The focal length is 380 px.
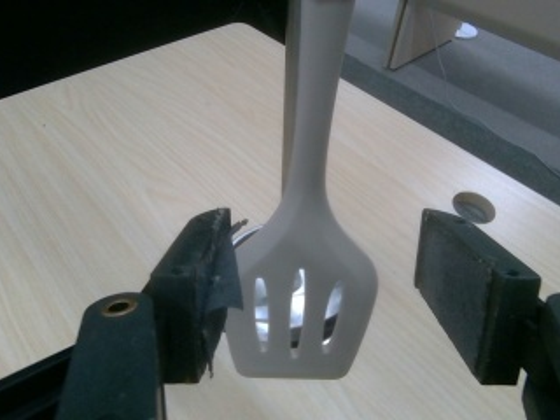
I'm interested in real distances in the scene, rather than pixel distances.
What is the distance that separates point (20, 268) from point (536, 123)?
6.079ft

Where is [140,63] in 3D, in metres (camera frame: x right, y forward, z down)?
(-0.218, 0.599, -0.229)

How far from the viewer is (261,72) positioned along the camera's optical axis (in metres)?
0.599

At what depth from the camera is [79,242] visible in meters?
0.388

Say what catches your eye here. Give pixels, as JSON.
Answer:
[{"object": "spatula", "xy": [305, 296]}]

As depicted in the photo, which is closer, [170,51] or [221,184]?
[221,184]

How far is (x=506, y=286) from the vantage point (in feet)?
0.224

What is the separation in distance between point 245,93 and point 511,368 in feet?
1.763

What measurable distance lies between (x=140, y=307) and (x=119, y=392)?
0.061ft

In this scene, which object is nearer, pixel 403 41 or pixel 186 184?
pixel 186 184

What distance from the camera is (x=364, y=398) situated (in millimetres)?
302

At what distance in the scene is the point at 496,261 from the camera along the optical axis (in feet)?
0.241

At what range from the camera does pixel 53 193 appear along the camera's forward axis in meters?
0.427

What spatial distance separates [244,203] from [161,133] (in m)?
0.161

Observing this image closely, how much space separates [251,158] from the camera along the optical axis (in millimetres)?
475

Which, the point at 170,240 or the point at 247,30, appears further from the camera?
the point at 247,30

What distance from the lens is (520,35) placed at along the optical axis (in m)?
1.324

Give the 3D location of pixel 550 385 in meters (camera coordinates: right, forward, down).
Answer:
(0.047, 0.064, 0.030)
